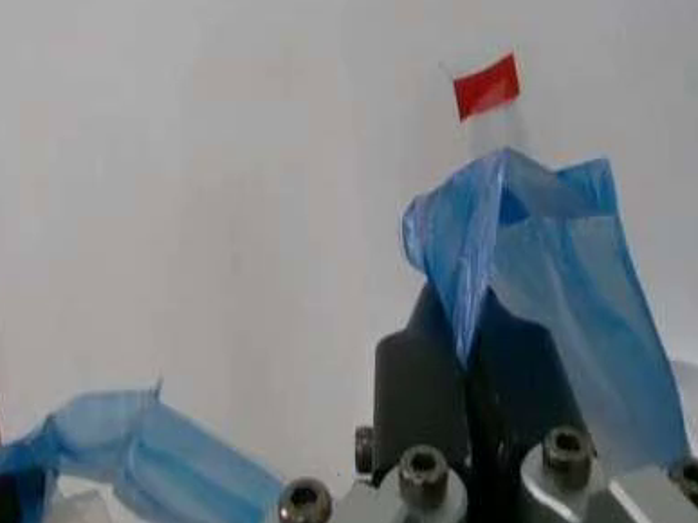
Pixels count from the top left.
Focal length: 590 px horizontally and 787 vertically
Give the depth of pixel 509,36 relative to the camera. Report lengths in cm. 44.1 cm, roughly.
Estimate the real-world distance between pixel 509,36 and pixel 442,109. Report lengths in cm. approx 6.6 cm
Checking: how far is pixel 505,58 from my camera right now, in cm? About 44.3 cm from the camera.
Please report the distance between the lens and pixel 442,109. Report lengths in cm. I'd estimate 47.3 cm.
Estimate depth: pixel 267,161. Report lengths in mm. 569 mm or so.
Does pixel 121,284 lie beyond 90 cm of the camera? Nope.
